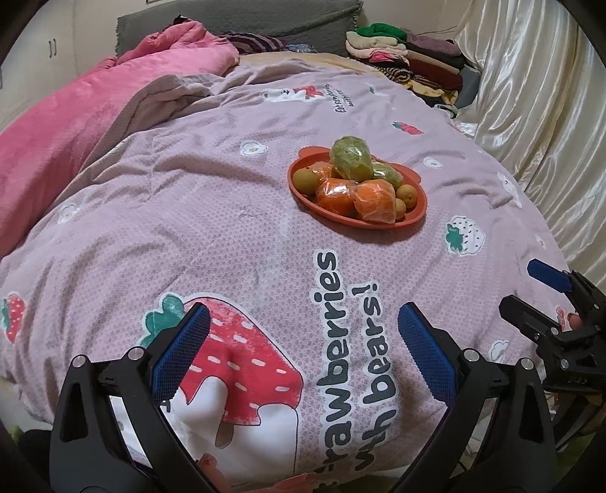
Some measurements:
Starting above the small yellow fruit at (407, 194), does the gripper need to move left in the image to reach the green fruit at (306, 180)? yes
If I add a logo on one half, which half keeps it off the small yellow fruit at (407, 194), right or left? left
